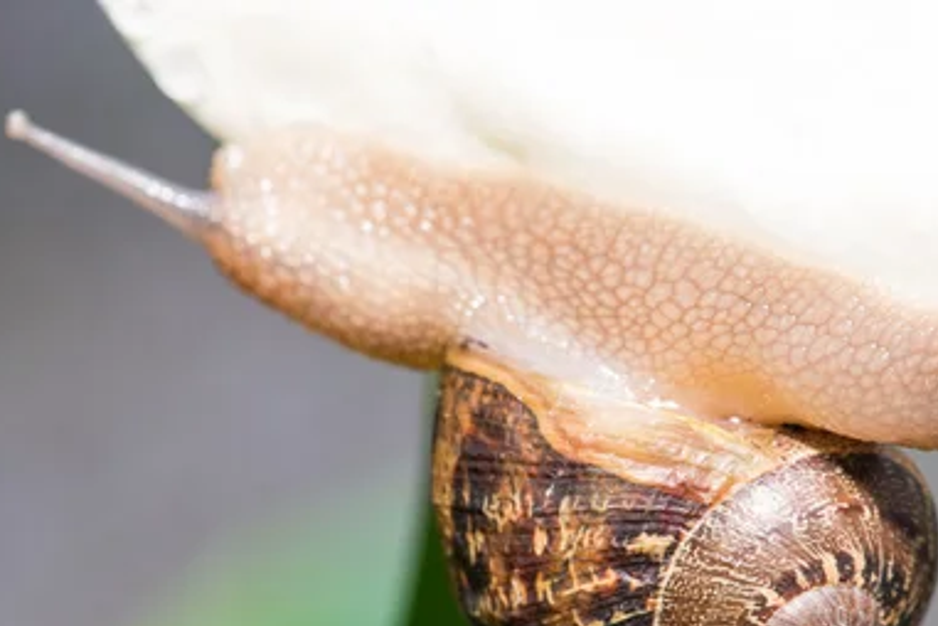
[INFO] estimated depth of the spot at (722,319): 7.0 inches.
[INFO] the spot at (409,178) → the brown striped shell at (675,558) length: 1.1 inches.
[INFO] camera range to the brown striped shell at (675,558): 7.0 inches.
